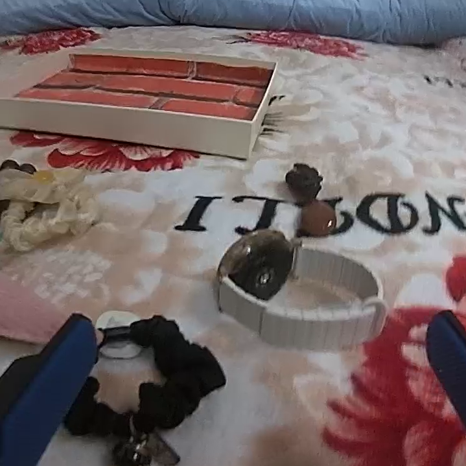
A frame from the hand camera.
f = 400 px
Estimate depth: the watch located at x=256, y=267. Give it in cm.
19.4 centimeters
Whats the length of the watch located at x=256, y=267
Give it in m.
0.081 meters
